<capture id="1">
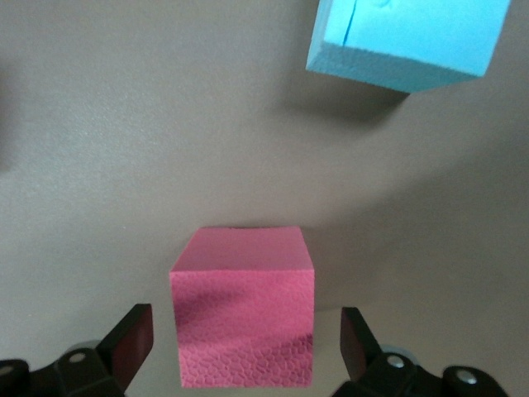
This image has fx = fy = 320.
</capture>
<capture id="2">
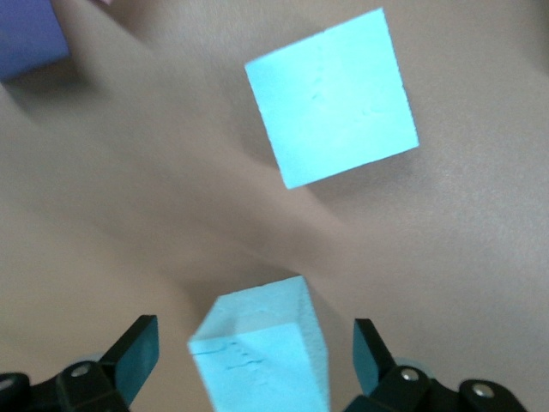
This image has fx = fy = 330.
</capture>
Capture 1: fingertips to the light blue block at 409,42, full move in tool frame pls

right: 5.9 cm, up: 12.1 cm and back: 4.4 cm

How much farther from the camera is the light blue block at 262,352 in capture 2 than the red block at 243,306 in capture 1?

3.7 cm

